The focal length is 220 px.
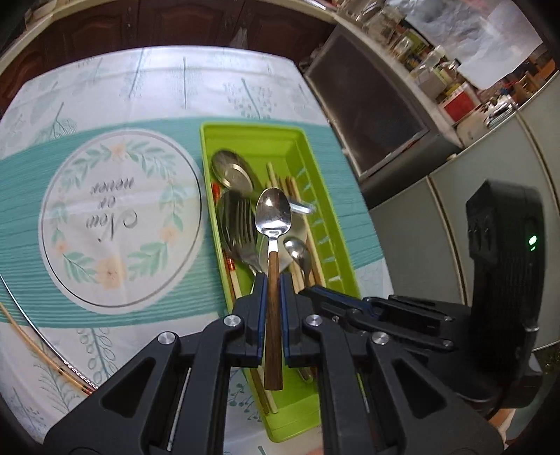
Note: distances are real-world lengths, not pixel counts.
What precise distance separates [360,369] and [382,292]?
0.715ft

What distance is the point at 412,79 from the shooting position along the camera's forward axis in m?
0.512

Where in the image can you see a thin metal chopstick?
(33,326)

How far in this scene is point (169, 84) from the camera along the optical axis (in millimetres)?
251

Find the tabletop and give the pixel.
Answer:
(105,88)

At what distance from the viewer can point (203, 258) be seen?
0.614 ft

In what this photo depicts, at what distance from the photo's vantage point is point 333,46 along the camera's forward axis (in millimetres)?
621

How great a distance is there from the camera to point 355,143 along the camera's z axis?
64.8 centimetres

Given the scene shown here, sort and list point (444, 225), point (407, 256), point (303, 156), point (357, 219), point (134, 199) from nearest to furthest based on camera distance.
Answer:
point (134, 199), point (303, 156), point (357, 219), point (444, 225), point (407, 256)

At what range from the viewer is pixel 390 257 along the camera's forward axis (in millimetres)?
582

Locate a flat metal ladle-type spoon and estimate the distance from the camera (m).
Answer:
(231, 172), 0.217 m

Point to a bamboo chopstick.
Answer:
(36, 349)

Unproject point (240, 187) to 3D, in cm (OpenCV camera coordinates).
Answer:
(-3.5, -3.3, 21.8)

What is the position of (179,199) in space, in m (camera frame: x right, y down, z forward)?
(-0.094, -0.020, 0.199)

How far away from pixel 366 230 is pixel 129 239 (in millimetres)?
282

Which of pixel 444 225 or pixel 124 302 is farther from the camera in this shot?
pixel 444 225

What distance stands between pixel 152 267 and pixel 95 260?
0.061 meters

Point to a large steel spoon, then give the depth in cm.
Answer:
(235,224), 17.4 cm

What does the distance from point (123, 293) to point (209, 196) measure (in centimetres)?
11.7

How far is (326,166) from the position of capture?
0.969ft

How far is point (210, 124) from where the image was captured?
0.188 metres

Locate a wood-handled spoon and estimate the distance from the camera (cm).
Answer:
(273, 217), 15.7 cm

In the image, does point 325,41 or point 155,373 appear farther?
point 325,41
